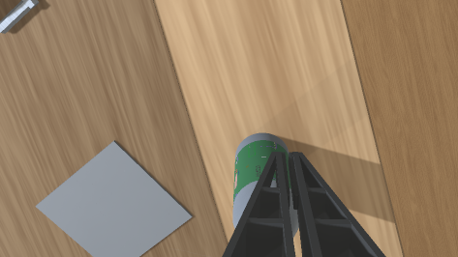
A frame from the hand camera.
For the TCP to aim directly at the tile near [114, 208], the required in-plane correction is 138 mm left and 188 mm down.
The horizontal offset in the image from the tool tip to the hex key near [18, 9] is 195 mm left.
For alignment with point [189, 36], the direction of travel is left.
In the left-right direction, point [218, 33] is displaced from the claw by 40 mm left.
